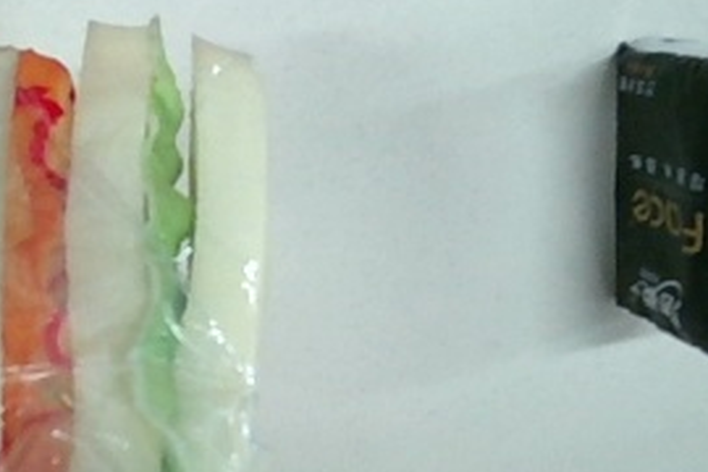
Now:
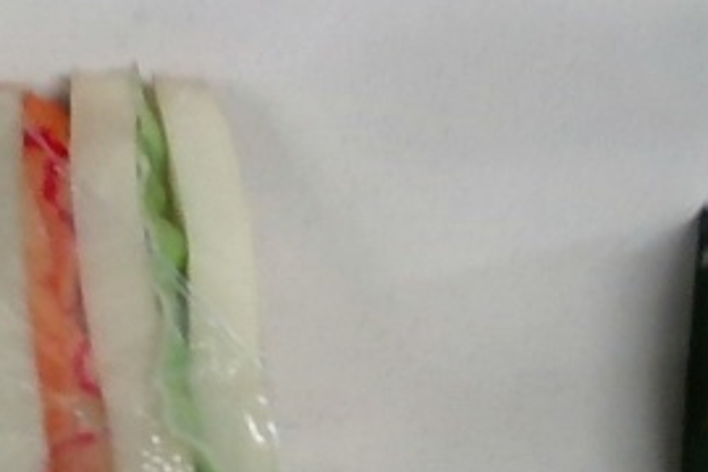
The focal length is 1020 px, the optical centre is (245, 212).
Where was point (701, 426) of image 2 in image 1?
[626, 226]
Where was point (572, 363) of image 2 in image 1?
[517, 181]
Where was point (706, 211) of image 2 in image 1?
[622, 47]
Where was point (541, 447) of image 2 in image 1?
[495, 254]
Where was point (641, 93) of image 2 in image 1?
out of view
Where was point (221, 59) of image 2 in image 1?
out of view
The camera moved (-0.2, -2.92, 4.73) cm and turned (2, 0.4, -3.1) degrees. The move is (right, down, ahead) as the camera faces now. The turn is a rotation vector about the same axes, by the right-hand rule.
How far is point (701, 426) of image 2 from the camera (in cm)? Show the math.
Match in image 1: (626, 226)
Lens distortion: small
Without the rotation = (626, 226) rotated by (-2, -0.4, 3.1) degrees = (616, 282)
Parallax in y = 282 - 426 = -144 px
Pixels from centre = 282 - 212 = 70 px
Depth = (focal length × move down - pixels from centre × move ahead) / parallax = (1020 × (-2.92) - 70 × 4.73) / (-144) = (-2978.4 - 331.1) / (-144) = -3309.5 / (-144) = 23.0 cm
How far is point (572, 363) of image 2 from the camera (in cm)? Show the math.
Match in image 1: (517, 181)
Lens distortion: small
Without the rotation = (517, 181) rotated by (-2, -0.4, 3.1) degrees = (510, 231)
Parallax in y = 231 - 363 = -132 px
Pixels from centre = 231 - 212 = 19 px
Depth = (focal length × move down - pixels from centre × move ahead) / parallax = (1020 × (-2.92) - 19 × 4.73) / (-132) = (-2978.4 - 89.87) / (-132) = -3068.27 / (-132) = 23.2 cm
